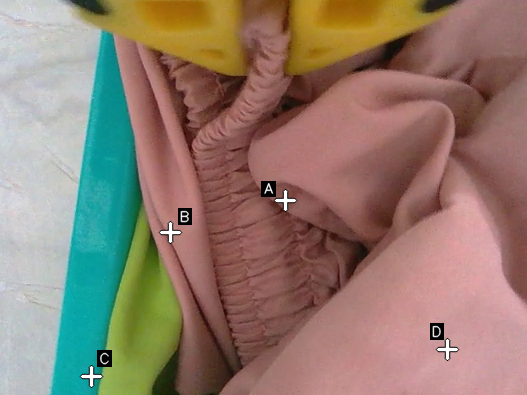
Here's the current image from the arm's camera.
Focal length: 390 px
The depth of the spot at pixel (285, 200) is 104 mm.
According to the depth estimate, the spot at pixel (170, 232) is 102 mm from the camera.
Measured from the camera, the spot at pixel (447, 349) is 73 mm away.
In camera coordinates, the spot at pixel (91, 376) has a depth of 96 mm.
